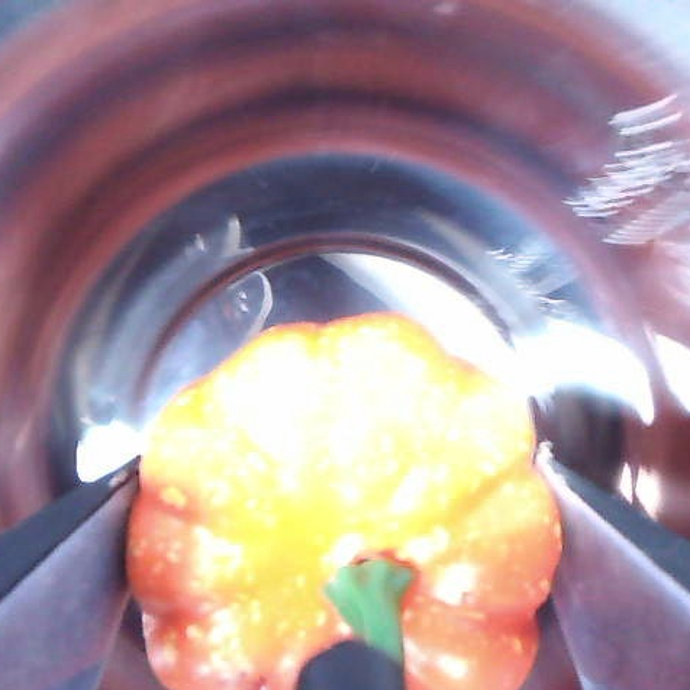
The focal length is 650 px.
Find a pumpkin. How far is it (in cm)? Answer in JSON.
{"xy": [344, 493], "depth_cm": 9.6}
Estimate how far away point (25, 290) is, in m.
0.15
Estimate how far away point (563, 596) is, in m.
0.10
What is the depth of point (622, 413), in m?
0.18
